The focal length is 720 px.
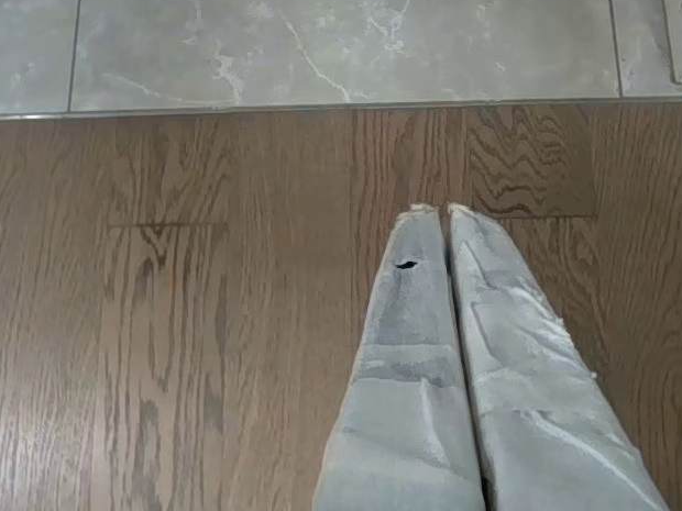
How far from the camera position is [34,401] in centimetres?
73.1

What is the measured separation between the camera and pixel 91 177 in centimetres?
78.9

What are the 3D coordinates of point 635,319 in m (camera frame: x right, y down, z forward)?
(0.300, 0.066, 0.715)

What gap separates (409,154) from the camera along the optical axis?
2.542 feet

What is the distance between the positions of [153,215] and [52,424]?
23.4 centimetres

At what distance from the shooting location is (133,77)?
819mm

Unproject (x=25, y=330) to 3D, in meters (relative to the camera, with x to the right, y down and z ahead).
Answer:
(-0.323, 0.078, 0.750)

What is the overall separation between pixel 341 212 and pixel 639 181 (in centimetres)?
32.1

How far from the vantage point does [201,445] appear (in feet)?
2.326

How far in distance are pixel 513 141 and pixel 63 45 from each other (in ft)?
1.703

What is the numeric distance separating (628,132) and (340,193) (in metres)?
0.321

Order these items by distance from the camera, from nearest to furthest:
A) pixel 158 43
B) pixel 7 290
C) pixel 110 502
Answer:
pixel 110 502
pixel 7 290
pixel 158 43

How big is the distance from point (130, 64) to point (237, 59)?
0.121m

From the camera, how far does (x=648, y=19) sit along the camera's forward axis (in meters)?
0.798

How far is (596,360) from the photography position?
2.314ft

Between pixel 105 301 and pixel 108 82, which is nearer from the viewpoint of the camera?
pixel 105 301

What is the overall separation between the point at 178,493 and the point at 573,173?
521mm

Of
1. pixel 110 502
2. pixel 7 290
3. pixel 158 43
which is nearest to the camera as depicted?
pixel 110 502

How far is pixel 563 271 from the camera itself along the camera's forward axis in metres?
0.732

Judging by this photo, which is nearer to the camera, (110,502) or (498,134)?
(110,502)

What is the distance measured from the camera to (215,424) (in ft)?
2.342

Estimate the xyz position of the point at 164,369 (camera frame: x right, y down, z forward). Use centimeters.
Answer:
(-17.8, 11.6, 73.0)

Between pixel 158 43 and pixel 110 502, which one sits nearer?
pixel 110 502
